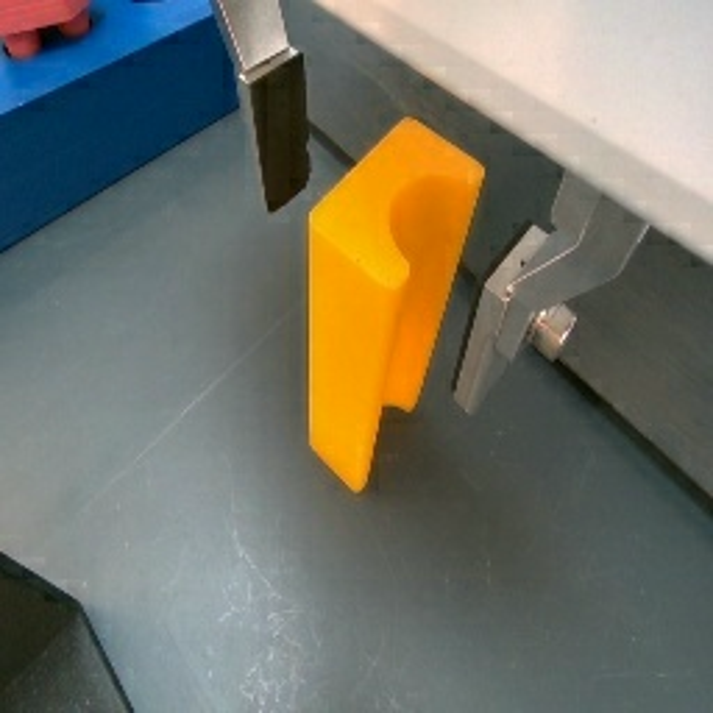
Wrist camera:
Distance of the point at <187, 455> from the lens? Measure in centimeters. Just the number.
18.9
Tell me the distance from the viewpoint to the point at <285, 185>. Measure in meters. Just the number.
0.161
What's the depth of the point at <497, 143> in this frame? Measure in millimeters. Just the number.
224
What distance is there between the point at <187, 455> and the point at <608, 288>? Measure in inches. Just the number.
7.9
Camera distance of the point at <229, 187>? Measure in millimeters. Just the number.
262
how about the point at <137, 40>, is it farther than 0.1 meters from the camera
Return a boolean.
True
